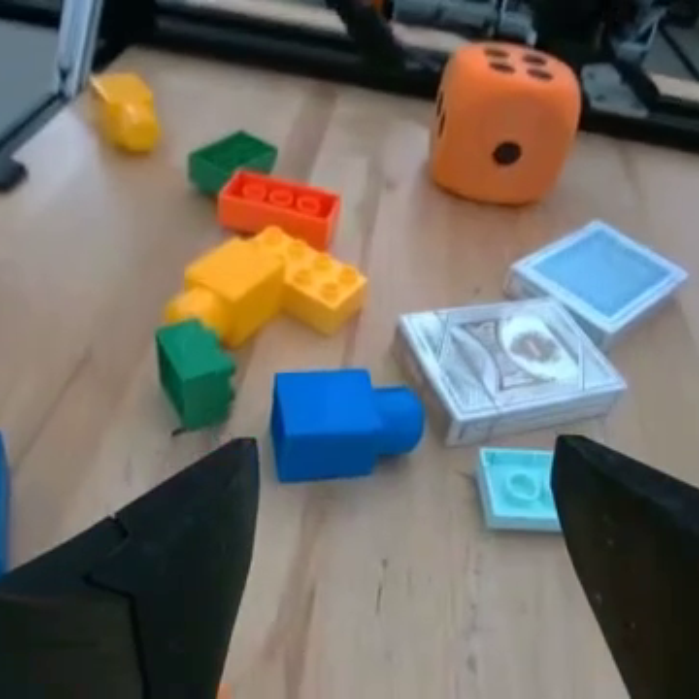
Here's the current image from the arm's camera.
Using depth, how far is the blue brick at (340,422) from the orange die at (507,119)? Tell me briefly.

Around 9.6 inches, point to point.

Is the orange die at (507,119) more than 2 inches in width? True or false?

true

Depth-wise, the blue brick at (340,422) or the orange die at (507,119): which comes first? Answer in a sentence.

That's the blue brick.

